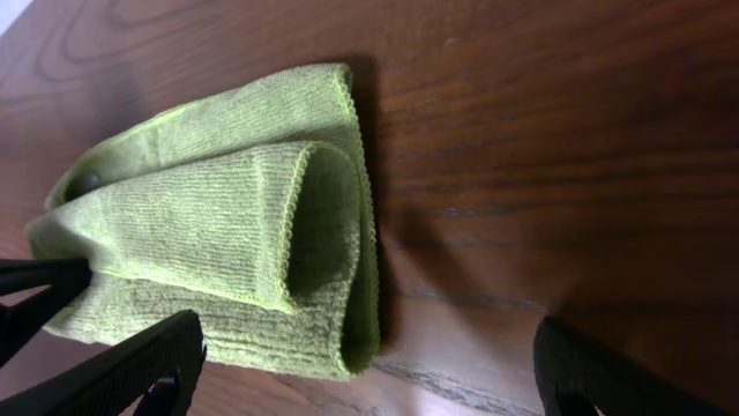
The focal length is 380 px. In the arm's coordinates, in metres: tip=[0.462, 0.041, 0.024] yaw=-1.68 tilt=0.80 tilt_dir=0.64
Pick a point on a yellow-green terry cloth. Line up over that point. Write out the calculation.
Yellow-green terry cloth: pixel (211, 207)
Spot straight below the gripper: (422, 324)
Error right in the picture ~ -0.086 m
Error up in the picture ~ 0.041 m
Picture right, in the arm's axes = (cos(yaw), sin(yaw)) = (cos(-1.68), sin(-1.68)) = (-0.109, -0.994)
Picture up, in the arm's axes = (-sin(yaw), cos(yaw)) = (0.994, -0.109)
Move = error right * picture right + error up * picture up = -0.086 * (-0.109, -0.994) + 0.041 * (0.994, -0.109) = (0.050, 0.081) m
Goal = tip + move = (0.462, 0.041) + (0.050, 0.081) = (0.512, 0.122) m
Distance to move = sqrt(0.050**2 + 0.081**2) = 0.095 m
Lined up before the move (within 0.02 m)? 0.095 >= 0.02, so no
